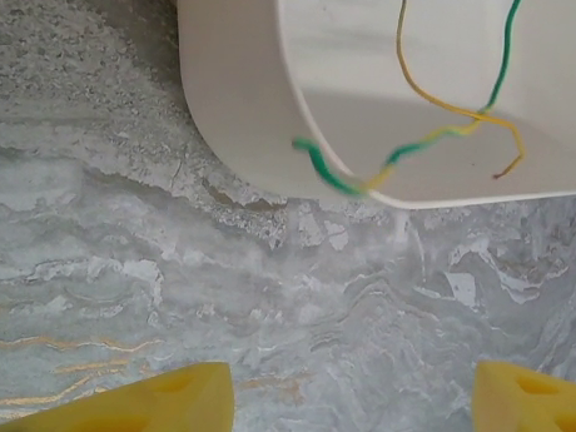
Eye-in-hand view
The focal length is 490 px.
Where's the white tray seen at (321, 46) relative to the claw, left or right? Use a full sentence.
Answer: To line up with the white tray seen at (321, 46), the gripper must shift left.
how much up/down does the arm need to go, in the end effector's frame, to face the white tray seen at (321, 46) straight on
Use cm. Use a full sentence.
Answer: In the eye-in-hand camera, the up/down gap between the gripper's aim and the white tray seen at (321, 46) is 4.0 cm up.
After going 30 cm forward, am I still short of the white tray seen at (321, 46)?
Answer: Nope
